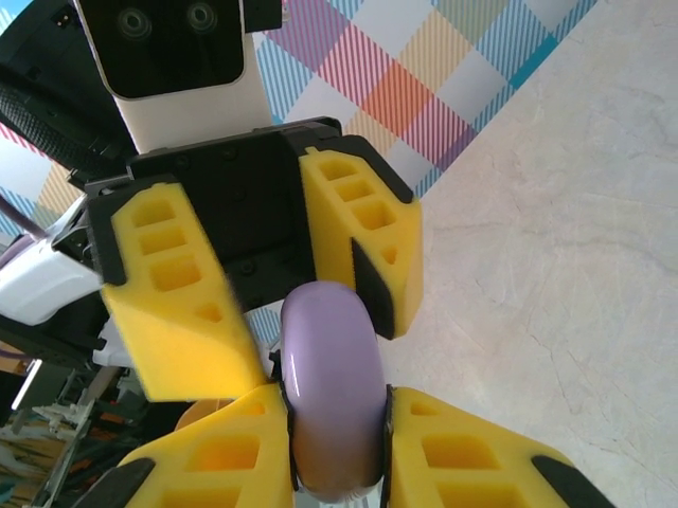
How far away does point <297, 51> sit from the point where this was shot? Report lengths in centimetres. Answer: about 60.8 centimetres
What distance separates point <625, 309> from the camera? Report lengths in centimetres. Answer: about 35.3 centimetres
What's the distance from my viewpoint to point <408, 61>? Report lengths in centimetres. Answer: about 63.6 centimetres
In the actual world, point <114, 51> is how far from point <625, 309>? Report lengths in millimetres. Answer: about 405 millimetres
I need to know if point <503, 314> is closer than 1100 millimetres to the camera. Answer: yes
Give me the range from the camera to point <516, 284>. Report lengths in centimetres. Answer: about 46.0 centimetres
